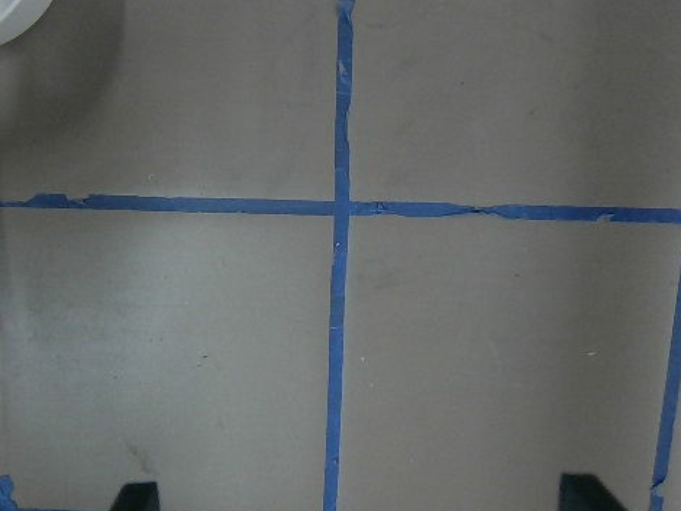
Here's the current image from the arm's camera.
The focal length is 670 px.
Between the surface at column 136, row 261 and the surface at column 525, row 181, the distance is 270 mm.
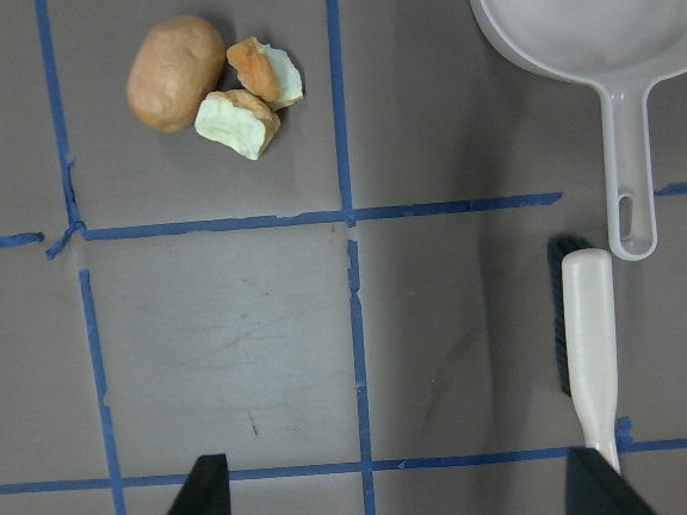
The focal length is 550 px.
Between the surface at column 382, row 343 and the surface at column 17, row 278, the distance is 333 mm.
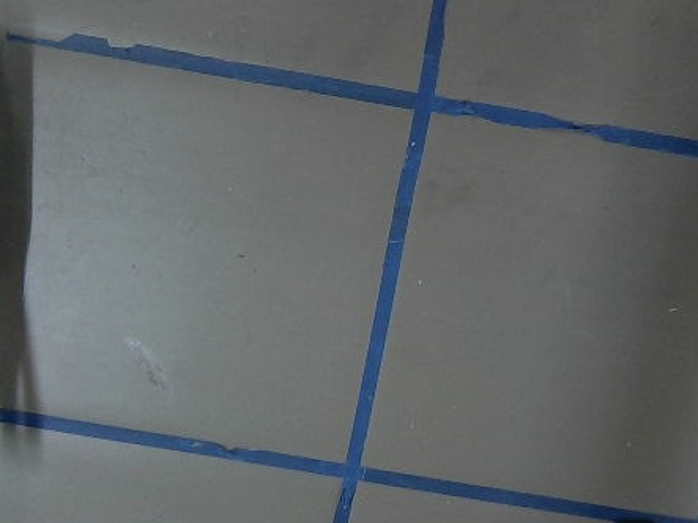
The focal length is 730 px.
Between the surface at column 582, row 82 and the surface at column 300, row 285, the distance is 207 mm.
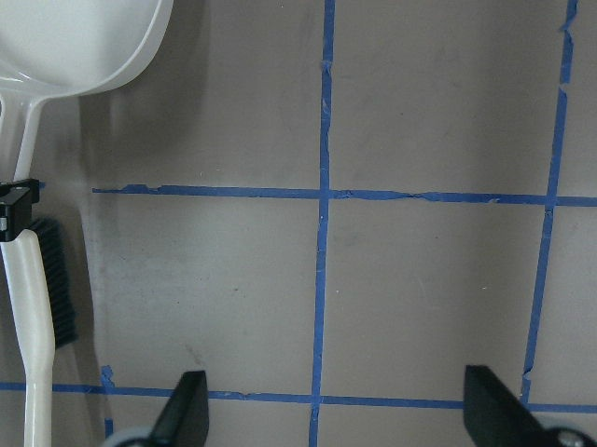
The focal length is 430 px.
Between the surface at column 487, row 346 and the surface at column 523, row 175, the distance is 192 mm.
